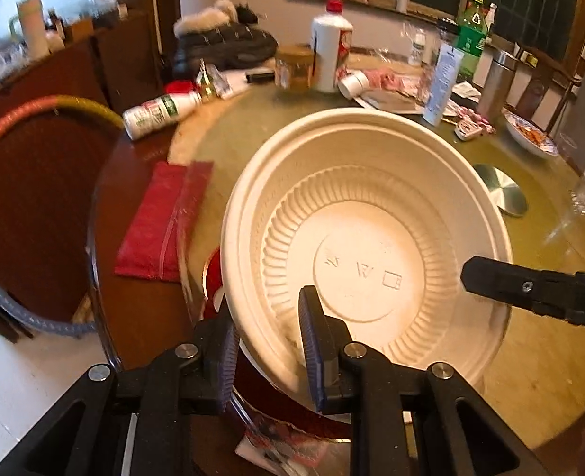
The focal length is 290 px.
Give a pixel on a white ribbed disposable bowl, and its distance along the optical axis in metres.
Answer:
[369, 240], 0.160 metres

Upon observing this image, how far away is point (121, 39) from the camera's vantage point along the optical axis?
37.18 inches

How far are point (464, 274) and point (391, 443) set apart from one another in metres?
0.110

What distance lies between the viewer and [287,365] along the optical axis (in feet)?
0.314

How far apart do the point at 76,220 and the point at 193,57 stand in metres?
0.866

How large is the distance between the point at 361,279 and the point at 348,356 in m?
0.077

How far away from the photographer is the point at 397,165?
0.155m

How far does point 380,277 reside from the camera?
155 millimetres

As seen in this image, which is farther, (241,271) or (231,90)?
(231,90)

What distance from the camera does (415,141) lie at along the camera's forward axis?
144 mm

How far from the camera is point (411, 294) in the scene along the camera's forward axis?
15.4 centimetres

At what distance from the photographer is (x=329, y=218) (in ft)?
0.514

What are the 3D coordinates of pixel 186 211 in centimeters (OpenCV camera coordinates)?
(-12.0, -2.9, 31.8)

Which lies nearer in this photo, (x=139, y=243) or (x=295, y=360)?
(x=295, y=360)

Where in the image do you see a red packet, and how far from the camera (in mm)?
[163, 221], 308 mm

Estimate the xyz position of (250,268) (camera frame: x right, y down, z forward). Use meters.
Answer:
(-0.015, 0.011, 0.104)

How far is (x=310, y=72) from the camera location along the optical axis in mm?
483

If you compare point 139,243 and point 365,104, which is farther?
point 365,104

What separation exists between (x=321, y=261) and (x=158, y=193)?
0.267m
